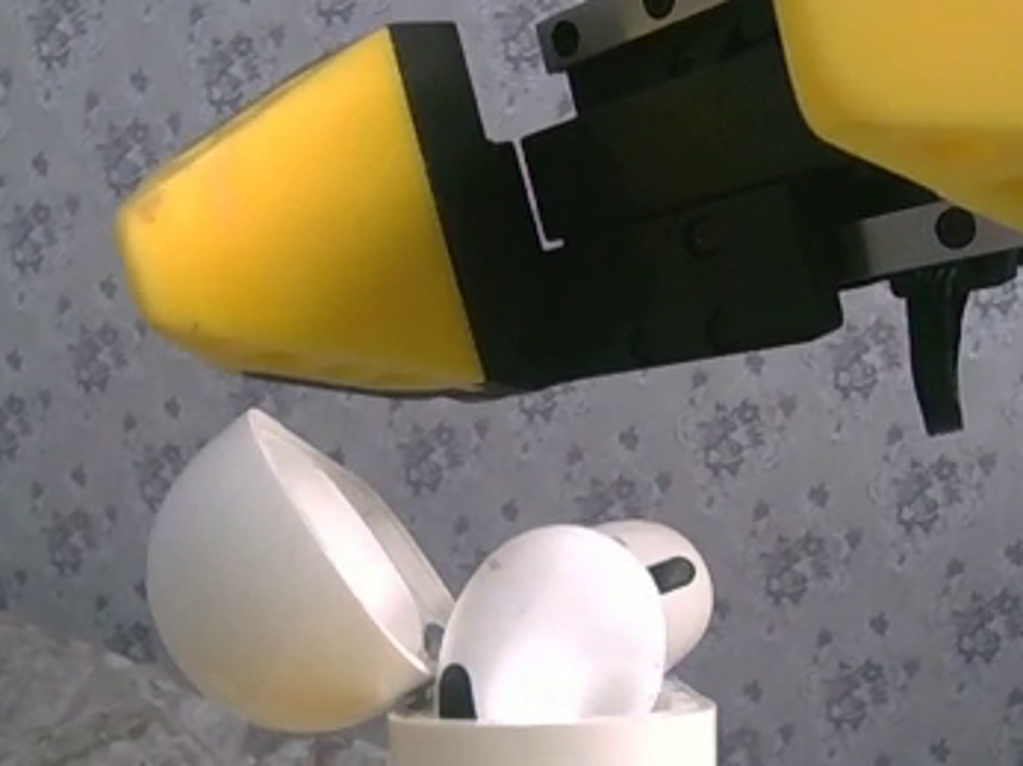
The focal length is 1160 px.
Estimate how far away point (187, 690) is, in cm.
69.7
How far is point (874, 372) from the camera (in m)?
0.657
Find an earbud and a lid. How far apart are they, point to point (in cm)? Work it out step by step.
Earbud: at (555, 637), depth ≈ 7.2 cm
Lid: at (293, 593), depth ≈ 6.9 cm
Gap across the image ≈ 1.6 cm
Depth gap = 7.2 − 6.9 = 0.3 cm
Straight-line distance = √(gap across the image² + depth gap²) = √(1.6² + 0.3²) = 1.6 cm
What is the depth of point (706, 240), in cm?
18.0
